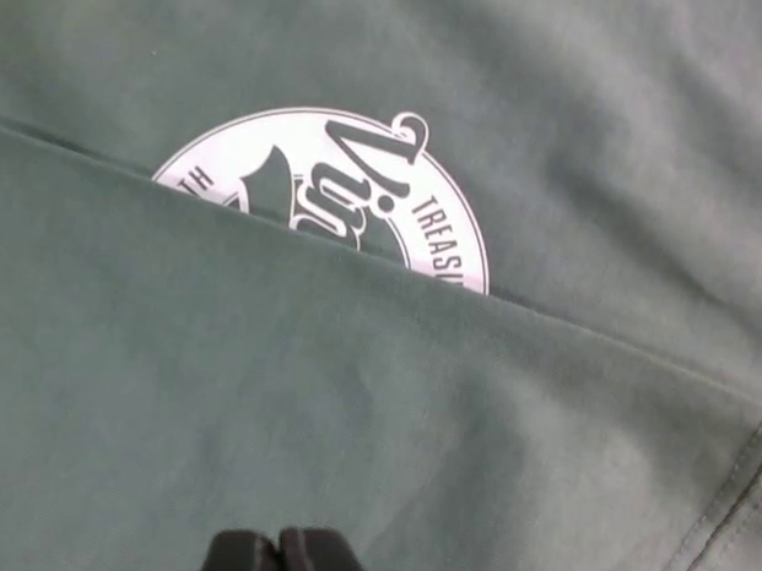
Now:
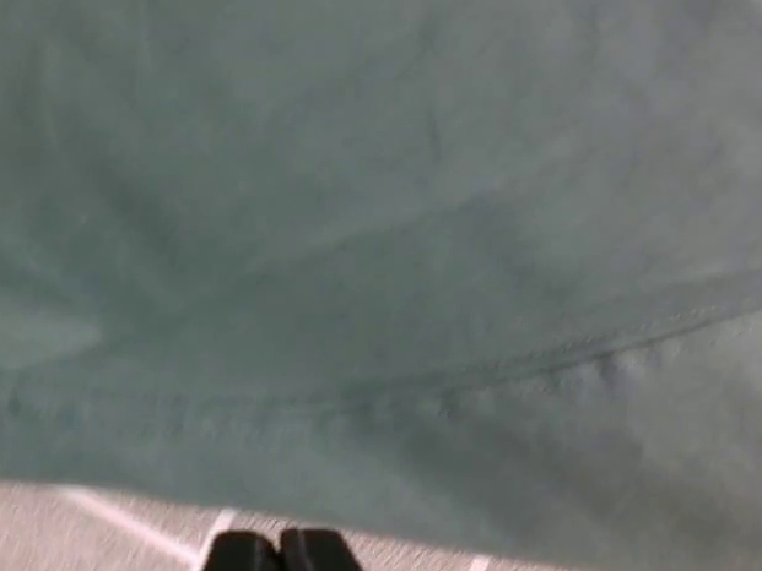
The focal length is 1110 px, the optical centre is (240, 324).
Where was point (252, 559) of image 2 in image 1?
on the gripper
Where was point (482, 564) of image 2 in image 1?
out of view
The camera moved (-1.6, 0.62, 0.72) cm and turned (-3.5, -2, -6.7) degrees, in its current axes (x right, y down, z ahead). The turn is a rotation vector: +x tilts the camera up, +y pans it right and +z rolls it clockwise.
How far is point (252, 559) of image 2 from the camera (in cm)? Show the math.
Same point in image 1: it moves with the camera, so can't triangulate
Estimated depth ≈ 10.6 cm
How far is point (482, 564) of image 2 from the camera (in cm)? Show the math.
Same point in image 1: out of view, so can't triangulate
Estimated depth ≈ 22.6 cm
